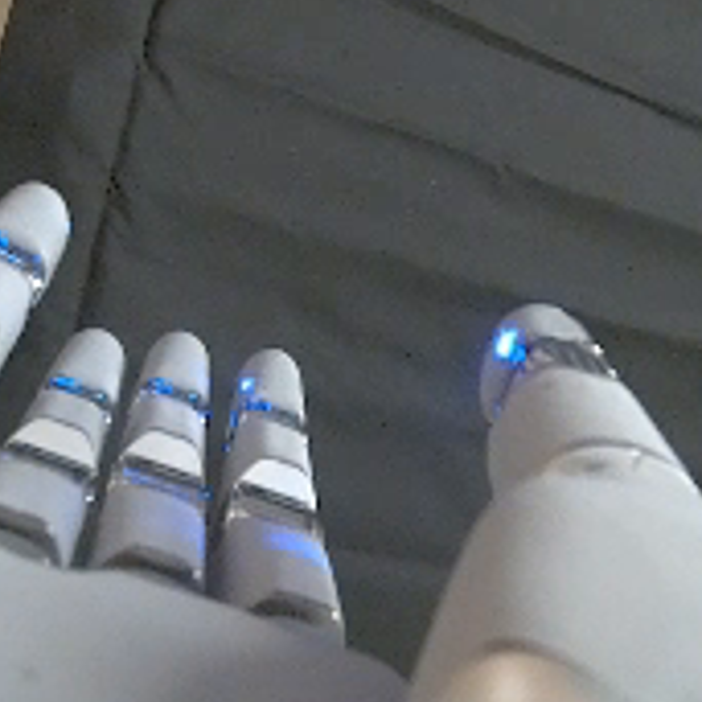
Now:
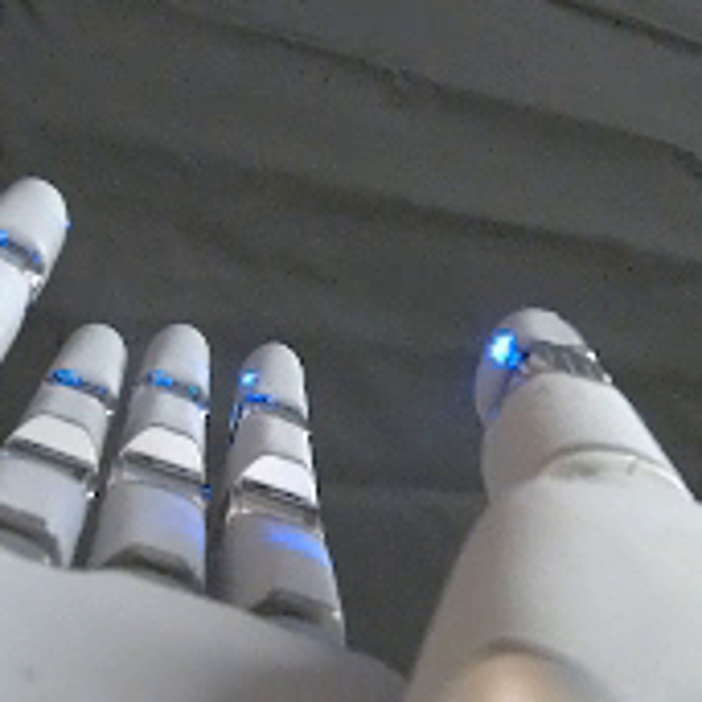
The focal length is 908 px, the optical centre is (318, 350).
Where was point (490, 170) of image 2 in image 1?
[587, 267]
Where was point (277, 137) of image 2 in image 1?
[384, 221]
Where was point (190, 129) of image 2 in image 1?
[304, 208]
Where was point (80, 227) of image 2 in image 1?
[194, 292]
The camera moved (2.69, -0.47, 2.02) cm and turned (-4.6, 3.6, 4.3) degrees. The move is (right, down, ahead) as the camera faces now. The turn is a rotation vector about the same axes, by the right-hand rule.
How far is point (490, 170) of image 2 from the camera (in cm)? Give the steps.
In image 1: (587, 267)
Lens distortion: small, but non-square pixels can throw off triangulation
Depth by eye ≈ 70.1 cm
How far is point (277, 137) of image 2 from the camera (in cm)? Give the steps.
In image 1: (384, 221)
Lens distortion: small, but non-square pixels can throw off triangulation
Depth by eye ≈ 64.1 cm
